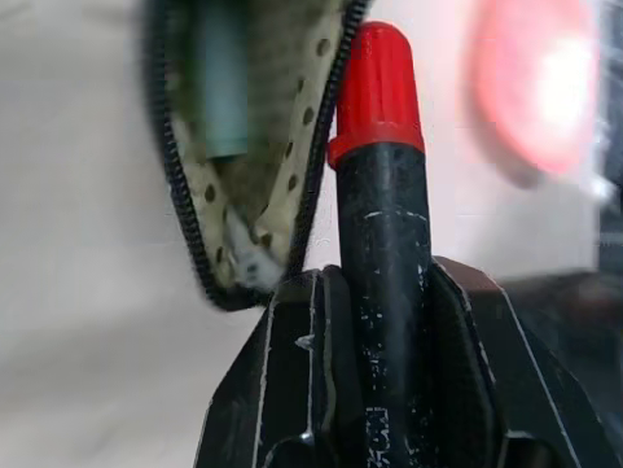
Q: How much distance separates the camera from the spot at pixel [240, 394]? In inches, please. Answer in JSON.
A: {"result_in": 2.5}
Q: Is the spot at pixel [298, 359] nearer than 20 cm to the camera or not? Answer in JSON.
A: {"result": true}
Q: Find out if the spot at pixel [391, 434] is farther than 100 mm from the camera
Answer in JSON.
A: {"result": false}
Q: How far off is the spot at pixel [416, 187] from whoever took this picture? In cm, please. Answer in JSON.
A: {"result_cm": 9.3}
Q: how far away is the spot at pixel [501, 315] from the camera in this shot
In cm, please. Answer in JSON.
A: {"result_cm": 7.3}
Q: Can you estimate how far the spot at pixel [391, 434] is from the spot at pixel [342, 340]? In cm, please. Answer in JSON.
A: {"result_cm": 1.6}
